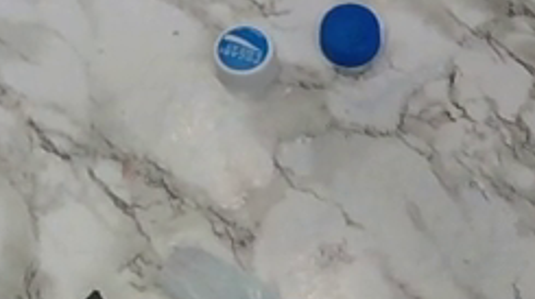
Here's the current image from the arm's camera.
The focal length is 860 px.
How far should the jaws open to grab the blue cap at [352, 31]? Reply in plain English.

Something like 3.1 centimetres.

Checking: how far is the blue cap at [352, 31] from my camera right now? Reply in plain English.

The blue cap at [352, 31] sits about 41.5 centimetres away.

